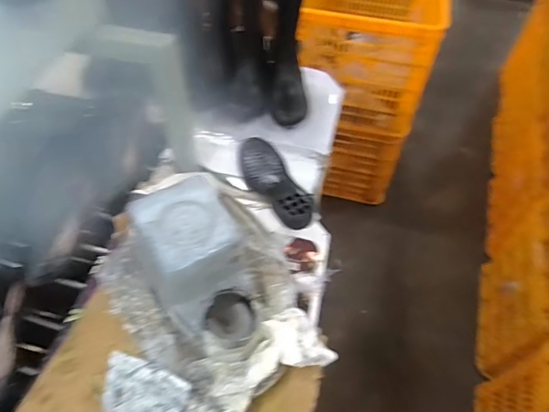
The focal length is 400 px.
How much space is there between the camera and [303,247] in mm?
620

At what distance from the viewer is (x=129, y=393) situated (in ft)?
1.476

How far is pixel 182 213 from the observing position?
0.469 m

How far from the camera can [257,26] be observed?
0.757 m

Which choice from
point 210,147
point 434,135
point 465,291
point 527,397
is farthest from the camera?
point 434,135

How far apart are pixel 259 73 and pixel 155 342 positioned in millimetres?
511

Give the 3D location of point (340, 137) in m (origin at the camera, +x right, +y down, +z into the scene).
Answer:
(0.223, -0.231, 1.371)

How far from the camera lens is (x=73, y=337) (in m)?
0.513

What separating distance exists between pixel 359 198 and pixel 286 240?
983mm

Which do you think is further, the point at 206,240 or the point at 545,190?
the point at 545,190

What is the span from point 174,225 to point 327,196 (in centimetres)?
116.7

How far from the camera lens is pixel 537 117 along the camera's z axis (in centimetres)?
139.2

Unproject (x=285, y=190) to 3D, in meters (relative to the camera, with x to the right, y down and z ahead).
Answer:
(0.018, -0.026, 0.656)

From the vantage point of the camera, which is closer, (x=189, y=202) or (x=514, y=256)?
(x=189, y=202)

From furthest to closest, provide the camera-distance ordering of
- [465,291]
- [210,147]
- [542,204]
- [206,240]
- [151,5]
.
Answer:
[465,291]
[542,204]
[151,5]
[210,147]
[206,240]

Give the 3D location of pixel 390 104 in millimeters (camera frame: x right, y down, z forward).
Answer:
(356, -310, 1238)

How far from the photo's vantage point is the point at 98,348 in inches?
19.71

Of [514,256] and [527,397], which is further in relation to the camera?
[514,256]

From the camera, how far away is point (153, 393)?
45.8 centimetres

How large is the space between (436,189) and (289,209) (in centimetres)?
134.3

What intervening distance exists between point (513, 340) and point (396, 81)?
30.64 inches

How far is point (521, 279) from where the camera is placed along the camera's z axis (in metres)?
1.104

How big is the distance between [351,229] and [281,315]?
107.8cm
